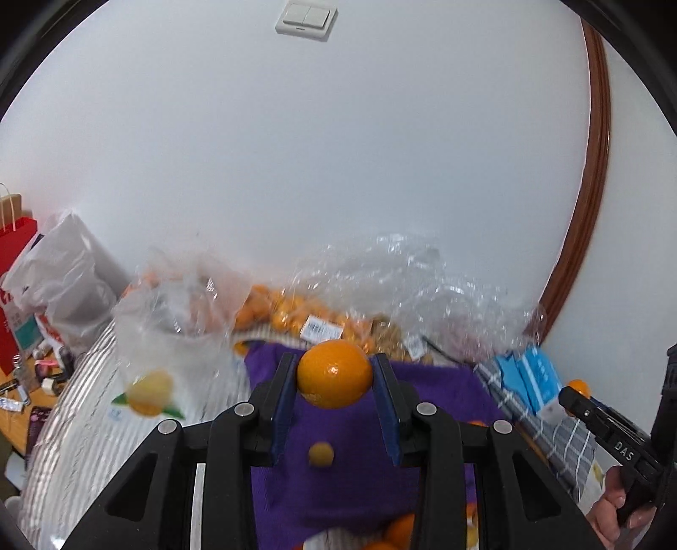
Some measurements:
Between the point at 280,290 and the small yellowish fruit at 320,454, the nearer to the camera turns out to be the small yellowish fruit at 320,454.
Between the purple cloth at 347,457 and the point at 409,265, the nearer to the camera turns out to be the purple cloth at 347,457.
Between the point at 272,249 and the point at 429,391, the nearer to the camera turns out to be the point at 429,391.
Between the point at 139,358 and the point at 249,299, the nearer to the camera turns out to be the point at 139,358.
